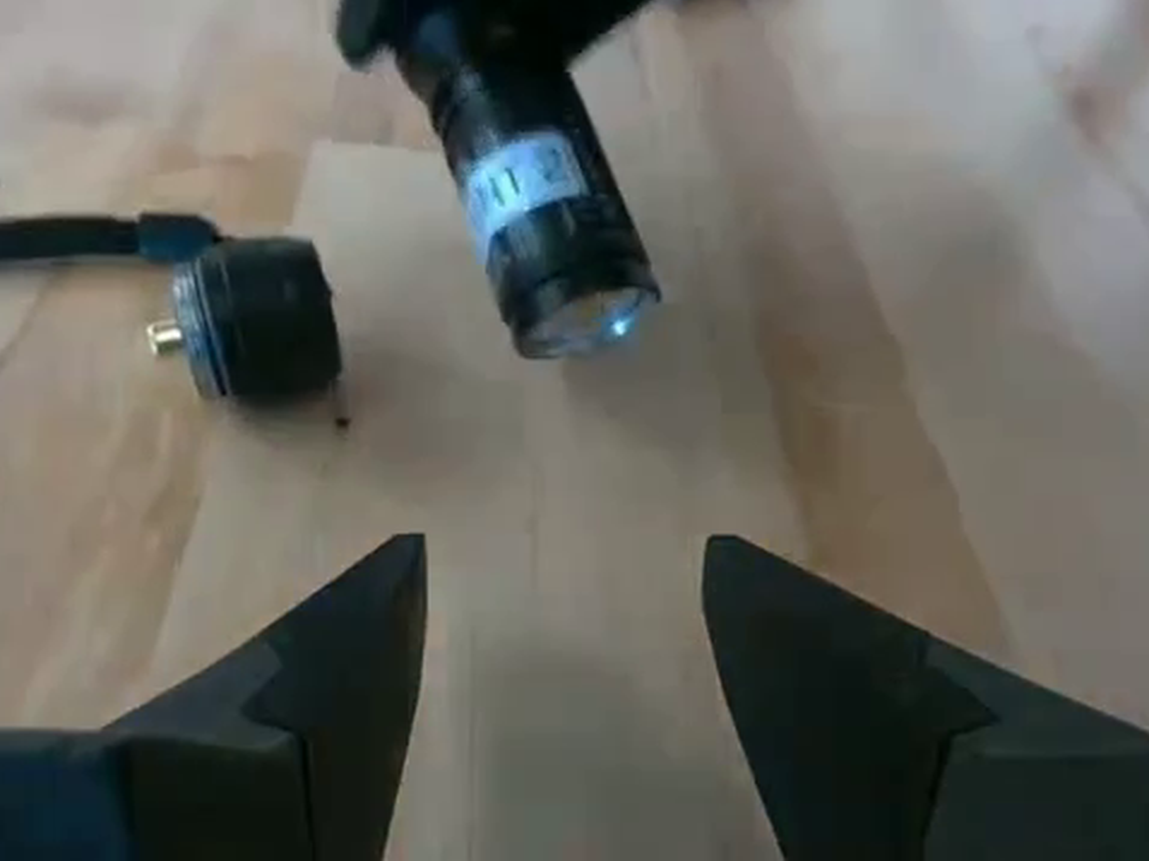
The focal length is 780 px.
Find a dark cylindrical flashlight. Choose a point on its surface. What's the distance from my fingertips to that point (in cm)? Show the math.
Where the fingertips would meet: at (563, 571), depth ≈ 11.0 cm
Dark cylindrical flashlight: at (551, 227), depth ≈ 13.2 cm
Ahead = object depth - fingertip depth = 13.2 - 11.0 = 2.2 cm
Right of the fingertips ≈ 0.0 cm
Down from the fingertips ≈ -5.4 cm
Distance = sqrt(ahead^2 + right^2 + down^2) = sqrt(2.2^2 + 0.0^2 + (-5.4)^2) = 5.8 cm
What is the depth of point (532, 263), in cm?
13.2
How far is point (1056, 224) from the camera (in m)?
0.201
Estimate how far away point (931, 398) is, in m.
0.161
